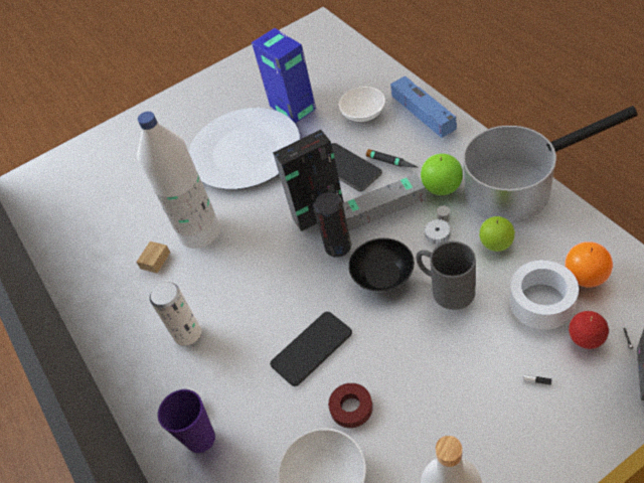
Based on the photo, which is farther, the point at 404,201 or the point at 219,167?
the point at 219,167

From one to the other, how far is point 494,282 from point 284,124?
618mm

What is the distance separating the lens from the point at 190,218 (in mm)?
1389

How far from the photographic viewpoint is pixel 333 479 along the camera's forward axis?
3.652 ft

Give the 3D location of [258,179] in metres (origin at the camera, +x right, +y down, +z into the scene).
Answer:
(-0.135, -0.131, 1.531)

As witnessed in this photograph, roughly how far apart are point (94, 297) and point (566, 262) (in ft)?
2.91

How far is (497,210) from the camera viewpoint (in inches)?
53.05

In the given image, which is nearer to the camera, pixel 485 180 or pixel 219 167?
pixel 485 180

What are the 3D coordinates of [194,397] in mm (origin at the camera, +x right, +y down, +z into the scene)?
(-199, 245, 1141)

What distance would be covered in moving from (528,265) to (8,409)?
165.2 centimetres

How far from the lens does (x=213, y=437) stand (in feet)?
3.88

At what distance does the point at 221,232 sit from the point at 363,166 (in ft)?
1.06

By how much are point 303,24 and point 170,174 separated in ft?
2.50

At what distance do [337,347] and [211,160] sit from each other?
1.867 feet

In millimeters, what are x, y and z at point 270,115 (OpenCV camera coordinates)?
(-118, -288, 1653)

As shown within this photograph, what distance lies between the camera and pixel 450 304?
1.26m

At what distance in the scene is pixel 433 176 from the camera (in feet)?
4.55

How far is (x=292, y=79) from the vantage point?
156.0cm

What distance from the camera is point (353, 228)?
1.42 meters

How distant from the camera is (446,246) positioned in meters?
1.25
